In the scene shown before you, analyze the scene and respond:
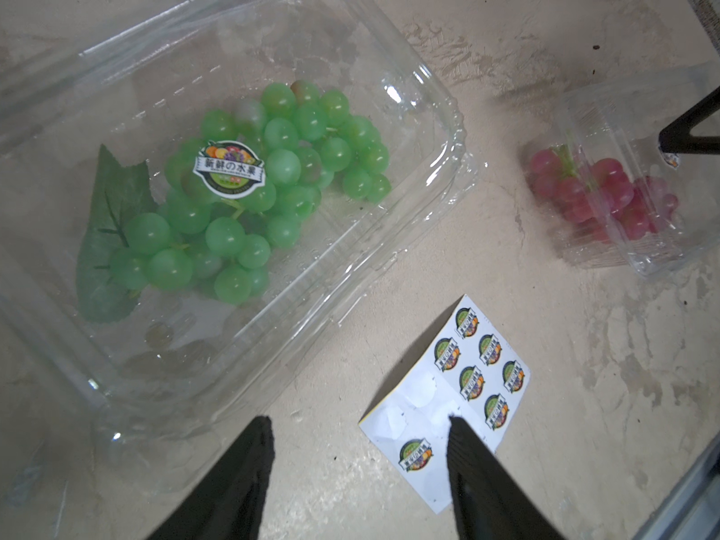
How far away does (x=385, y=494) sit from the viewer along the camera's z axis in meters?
0.19

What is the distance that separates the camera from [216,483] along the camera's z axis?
70 millimetres

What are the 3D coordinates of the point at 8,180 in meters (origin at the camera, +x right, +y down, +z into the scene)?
(-0.193, -0.046, 0.166)

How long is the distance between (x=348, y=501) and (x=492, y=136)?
275mm

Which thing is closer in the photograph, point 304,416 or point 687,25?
point 304,416

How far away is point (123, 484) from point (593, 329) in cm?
33.2

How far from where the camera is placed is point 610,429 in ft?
0.78

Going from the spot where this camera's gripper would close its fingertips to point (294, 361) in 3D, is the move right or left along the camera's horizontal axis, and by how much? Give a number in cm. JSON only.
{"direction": "left", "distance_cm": 4.1}

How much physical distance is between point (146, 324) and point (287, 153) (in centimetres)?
12.0

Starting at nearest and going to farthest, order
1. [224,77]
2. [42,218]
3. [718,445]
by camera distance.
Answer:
1. [42,218]
2. [224,77]
3. [718,445]

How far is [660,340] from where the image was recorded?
10.43 inches

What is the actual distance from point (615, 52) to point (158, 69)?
1.431 feet

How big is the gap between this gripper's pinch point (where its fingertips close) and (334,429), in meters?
0.10

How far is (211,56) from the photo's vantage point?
205 mm

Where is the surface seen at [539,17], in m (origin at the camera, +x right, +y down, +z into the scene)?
(0.181, -0.238, 0.296)

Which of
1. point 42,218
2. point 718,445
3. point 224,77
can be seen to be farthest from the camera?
point 718,445

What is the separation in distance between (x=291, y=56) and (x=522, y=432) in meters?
0.30

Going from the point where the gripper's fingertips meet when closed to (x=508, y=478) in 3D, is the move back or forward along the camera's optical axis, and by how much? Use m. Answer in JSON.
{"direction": "back", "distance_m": 0.026}

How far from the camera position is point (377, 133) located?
0.19m

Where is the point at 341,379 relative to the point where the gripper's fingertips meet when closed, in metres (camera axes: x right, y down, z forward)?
(-0.012, 0.017, 0.097)

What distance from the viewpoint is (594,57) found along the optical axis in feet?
1.01

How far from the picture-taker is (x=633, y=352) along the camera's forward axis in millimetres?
255

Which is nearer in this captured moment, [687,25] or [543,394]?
[543,394]

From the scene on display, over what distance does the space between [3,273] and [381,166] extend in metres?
0.21

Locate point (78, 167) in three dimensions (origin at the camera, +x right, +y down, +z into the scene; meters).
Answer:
(-0.163, -0.056, 0.175)

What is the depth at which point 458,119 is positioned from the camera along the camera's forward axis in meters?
0.25

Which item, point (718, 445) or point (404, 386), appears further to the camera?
point (718, 445)
